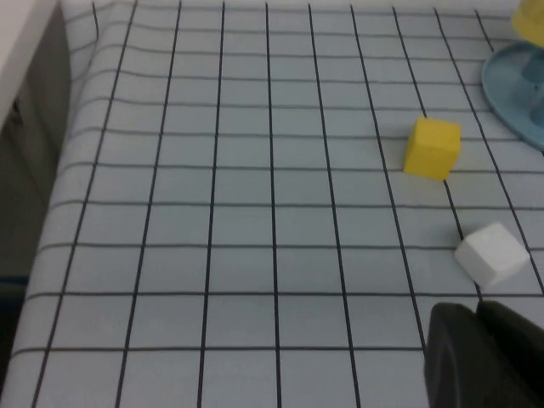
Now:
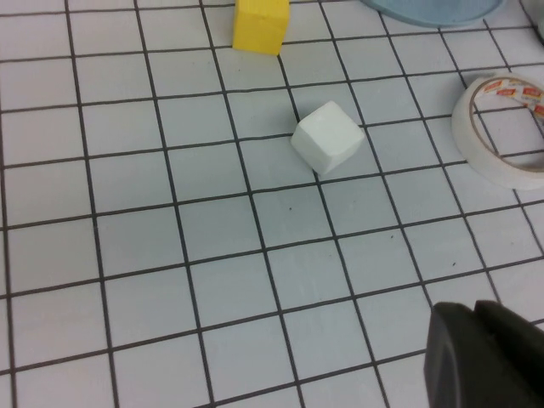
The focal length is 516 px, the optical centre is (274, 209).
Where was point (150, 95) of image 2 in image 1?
[329, 203]
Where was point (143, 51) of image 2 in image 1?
[327, 168]
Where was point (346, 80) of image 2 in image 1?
[510, 207]
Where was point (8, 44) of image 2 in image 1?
[225, 156]
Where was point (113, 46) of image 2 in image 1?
[304, 163]
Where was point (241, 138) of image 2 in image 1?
[407, 246]
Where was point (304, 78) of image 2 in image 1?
[469, 201]
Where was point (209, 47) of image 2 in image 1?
[382, 169]
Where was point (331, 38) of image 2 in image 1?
[495, 170]
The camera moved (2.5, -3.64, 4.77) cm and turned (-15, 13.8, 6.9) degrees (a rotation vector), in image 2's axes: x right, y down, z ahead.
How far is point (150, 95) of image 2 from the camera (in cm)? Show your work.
In image 1: (329, 203)
Lens distortion: small
Without the rotation = (329, 203) rotated by (15, -13.8, -6.9) degrees = (194, 64)
Parallax in x = 194 − 150 = 44 px
Pixels from centre = 194 − 274 = -80 px
Depth = (focal length × move right − pixels from centre × move ahead) ÷ parallax = (516 × 2.5 − (-80) × 4.77) ÷ 44 = (1290 − (-381.6)) ÷ 44 = 1671.6 ÷ 44 = 38.0 cm
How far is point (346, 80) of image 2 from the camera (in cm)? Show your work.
In image 1: (510, 207)
Lens distortion: small
Without the rotation = (510, 207) rotated by (15, -13.8, -6.9) degrees = (368, 53)
Parallax in y = 53 − 80 = -27 px
Pixels from centre = 53 − 209 = -156 px
Depth = (focal length × move down − pixels from centre × move ahead) ÷ parallax = (516 × (-3.64) − (-156) × 4.77) ÷ (-27) = (-1878.24 − (-744.12)) ÷ (-27) = -1134.12 ÷ (-27) = 42.0 cm
